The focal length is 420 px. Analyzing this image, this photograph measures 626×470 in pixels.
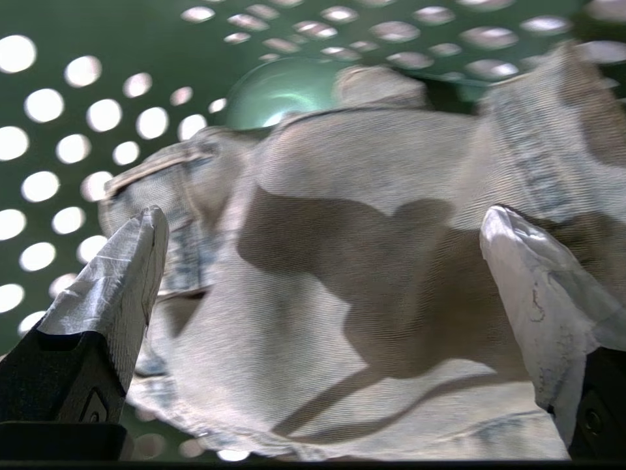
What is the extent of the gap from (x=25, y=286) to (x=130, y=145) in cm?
9.6

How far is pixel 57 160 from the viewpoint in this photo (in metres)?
0.21

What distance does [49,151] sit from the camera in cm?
20.8

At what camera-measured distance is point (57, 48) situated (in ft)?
0.62

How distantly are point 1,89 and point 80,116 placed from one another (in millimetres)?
37

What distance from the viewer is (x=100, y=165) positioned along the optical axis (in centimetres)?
23.2

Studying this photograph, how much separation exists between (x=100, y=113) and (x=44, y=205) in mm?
57

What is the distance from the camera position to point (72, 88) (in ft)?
0.67

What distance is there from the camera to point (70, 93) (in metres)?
0.20

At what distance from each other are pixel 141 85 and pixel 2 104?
67 millimetres

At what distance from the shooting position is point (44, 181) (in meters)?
0.21

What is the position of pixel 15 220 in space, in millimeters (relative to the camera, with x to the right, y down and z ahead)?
(-151, -7, 206)

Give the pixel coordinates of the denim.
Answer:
(328, 162)

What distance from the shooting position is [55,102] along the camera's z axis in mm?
200

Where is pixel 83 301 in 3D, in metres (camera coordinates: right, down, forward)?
(-0.047, 0.014, 0.084)
